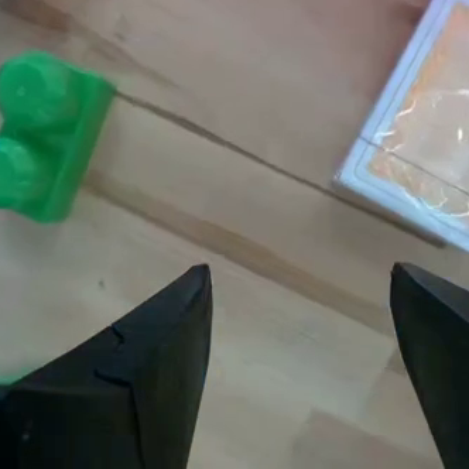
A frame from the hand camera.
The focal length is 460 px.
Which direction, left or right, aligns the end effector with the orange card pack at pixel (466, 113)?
right
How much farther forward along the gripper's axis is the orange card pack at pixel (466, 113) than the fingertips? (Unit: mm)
81
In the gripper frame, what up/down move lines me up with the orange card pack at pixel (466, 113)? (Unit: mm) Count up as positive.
30
